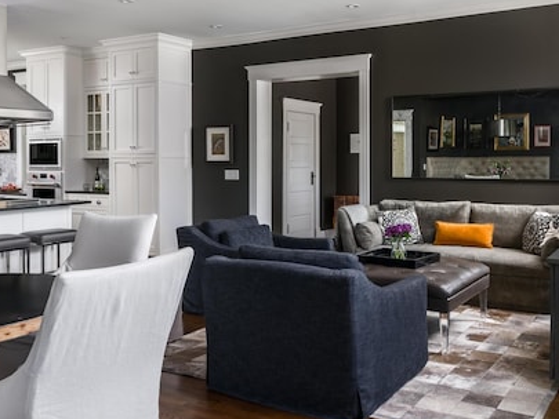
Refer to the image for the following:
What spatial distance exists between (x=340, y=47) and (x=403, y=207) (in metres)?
1.85

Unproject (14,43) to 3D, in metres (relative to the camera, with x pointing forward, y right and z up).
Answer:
(7.75, -3.22, 2.02)

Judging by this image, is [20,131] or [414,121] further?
[20,131]

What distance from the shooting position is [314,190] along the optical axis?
8.95 m

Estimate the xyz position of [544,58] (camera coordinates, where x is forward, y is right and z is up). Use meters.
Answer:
(5.58, 2.36, 1.35)

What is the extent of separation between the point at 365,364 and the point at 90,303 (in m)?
1.64

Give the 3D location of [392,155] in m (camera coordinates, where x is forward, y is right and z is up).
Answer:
(6.41, 1.14, 0.55)

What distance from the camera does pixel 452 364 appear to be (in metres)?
3.83

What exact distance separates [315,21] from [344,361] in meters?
4.42

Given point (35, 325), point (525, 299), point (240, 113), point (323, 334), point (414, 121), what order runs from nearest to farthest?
point (35, 325) < point (323, 334) < point (525, 299) < point (414, 121) < point (240, 113)

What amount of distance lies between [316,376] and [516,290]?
8.81ft

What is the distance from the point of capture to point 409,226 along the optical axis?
4711 millimetres

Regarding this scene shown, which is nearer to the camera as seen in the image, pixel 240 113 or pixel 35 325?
pixel 35 325

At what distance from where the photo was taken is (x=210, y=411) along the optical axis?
3180 millimetres

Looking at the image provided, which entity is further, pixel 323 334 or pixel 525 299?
pixel 525 299

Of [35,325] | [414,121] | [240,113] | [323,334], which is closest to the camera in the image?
[35,325]

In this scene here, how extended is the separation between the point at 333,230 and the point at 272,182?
5.79 feet

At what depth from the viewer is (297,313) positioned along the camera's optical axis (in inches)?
118

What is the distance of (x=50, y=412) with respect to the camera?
1.73m

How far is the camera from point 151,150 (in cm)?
738

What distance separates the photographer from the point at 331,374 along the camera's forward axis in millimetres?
2979

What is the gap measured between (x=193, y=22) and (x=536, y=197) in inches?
150

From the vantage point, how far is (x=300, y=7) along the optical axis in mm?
5883
